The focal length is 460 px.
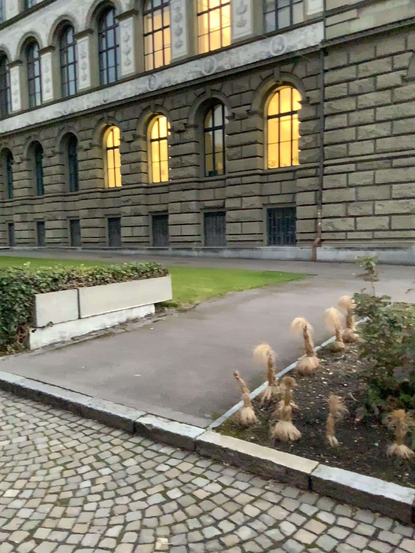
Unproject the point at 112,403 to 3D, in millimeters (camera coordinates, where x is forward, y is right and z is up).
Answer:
(3822, -787, -1117)

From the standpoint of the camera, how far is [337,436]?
119 inches

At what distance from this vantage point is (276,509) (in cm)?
249

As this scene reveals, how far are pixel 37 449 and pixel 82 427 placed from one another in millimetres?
417

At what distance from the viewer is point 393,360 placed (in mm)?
3160

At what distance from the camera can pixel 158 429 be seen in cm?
343

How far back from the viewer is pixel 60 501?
2.64m

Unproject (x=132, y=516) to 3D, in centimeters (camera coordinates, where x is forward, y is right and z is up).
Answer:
(248, -40, -133)

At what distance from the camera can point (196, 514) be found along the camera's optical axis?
2.48 m

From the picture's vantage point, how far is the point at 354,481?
8.39 feet

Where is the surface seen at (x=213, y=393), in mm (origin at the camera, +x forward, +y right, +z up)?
(3996, 64, -1073)

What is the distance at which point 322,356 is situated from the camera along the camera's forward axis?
4406 mm

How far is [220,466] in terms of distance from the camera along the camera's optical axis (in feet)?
9.66

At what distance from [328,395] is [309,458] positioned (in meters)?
0.73

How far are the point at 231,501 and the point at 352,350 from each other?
7.23ft
